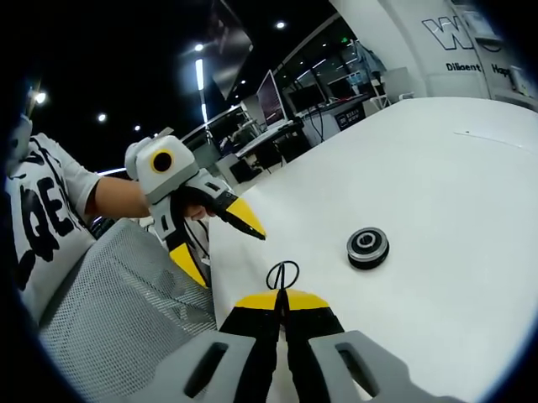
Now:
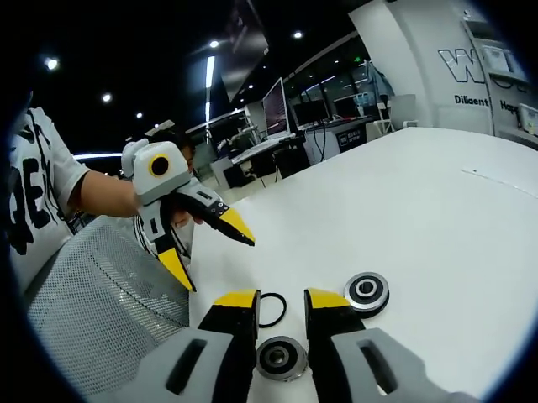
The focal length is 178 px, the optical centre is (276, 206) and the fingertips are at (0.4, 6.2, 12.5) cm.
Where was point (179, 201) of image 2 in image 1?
[190, 195]
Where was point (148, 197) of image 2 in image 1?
[156, 195]
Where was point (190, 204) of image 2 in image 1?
[200, 197]
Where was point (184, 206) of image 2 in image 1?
[196, 199]
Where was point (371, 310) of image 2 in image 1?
[373, 259]
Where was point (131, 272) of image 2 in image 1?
[155, 267]
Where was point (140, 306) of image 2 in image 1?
[166, 299]
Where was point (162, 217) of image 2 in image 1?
[173, 212]
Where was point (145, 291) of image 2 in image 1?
[169, 284]
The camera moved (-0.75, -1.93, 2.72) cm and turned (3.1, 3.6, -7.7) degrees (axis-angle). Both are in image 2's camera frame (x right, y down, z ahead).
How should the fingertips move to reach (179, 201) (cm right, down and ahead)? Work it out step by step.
Same point in image 1: (190, 195)
Lens distortion: too large to triangulate
Depth ~ 21.2 cm
Right of the camera ~ -12.9 cm
Down from the camera ~ -0.6 cm
From the fingertips = (right, down, depth) - fingertips = (-12.9, -0.6, 21.2) - (0.4, 6.2, 12.5) = (-13.3, -6.8, 8.7) cm
Between the fingers? no
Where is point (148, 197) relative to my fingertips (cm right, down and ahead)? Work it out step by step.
Same point in image 1: (156, 195)
Lens distortion: too large to triangulate
Depth ~ 17.6 cm
Right of the camera ~ -15.6 cm
Down from the camera ~ -1.0 cm
From the fingertips = (right, down, depth) - fingertips = (-15.6, -1.0, 17.6) - (0.4, 6.2, 12.5) = (-16.0, -7.2, 5.1) cm
Between the fingers? no
